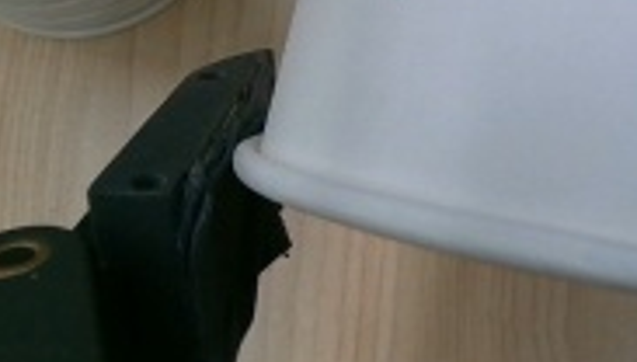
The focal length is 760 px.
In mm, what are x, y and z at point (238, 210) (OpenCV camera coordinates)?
(-8, 3, 88)

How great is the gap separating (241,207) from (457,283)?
10.4 centimetres

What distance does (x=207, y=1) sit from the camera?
0.193 metres

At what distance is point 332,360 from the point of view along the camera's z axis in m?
0.182

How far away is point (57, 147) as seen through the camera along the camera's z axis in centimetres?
19.3

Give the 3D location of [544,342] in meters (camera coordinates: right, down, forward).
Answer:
(0.054, 0.038, 0.177)

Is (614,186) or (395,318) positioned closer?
(614,186)

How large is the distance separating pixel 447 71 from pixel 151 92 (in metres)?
0.143

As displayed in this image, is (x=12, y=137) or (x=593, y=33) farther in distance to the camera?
(x=12, y=137)

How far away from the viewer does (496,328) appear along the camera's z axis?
17.9cm

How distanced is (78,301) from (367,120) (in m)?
0.028

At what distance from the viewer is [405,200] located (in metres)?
0.060

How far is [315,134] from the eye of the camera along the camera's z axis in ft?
0.222

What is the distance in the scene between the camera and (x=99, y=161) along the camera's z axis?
0.630 ft

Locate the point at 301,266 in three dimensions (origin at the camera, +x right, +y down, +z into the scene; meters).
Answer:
(-0.003, 0.020, 0.185)

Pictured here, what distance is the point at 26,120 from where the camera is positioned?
0.195m

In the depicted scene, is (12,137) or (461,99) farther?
(12,137)

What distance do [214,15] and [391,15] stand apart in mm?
137

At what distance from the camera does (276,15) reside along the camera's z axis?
19.2 centimetres

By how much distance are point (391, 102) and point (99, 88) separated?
146 millimetres
